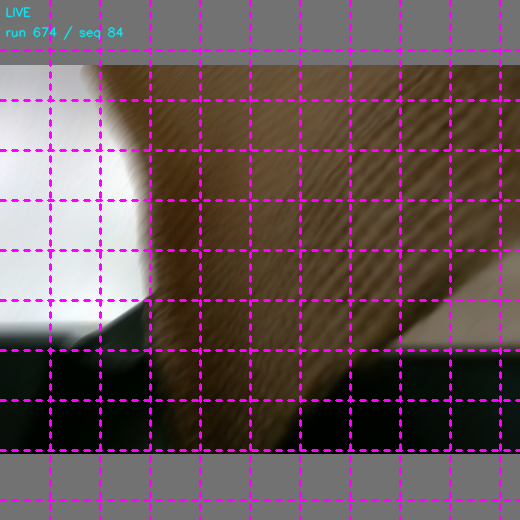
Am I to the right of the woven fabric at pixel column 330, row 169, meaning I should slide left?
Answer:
Nope.
